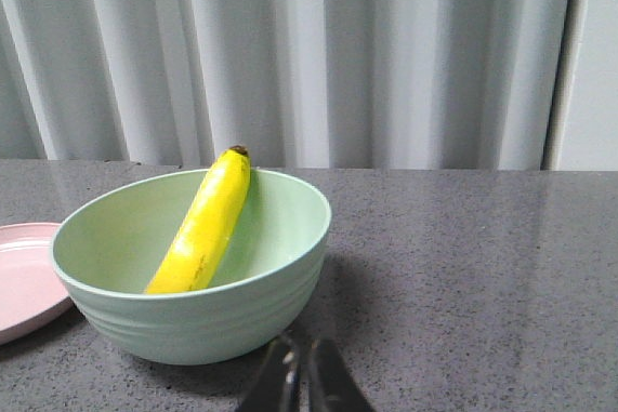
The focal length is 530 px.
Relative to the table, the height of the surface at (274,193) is 3.2 in.
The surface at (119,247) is 2.2 in above the table.
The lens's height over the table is 10.2 in.
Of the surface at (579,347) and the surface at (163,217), the surface at (579,347) is lower.
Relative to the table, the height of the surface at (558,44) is 5.8 in.
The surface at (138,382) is 0.0 in above the table.
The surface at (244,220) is 2.1 in above the table.
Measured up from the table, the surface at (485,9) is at 7.4 in.
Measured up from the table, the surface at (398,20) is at 7.1 in.
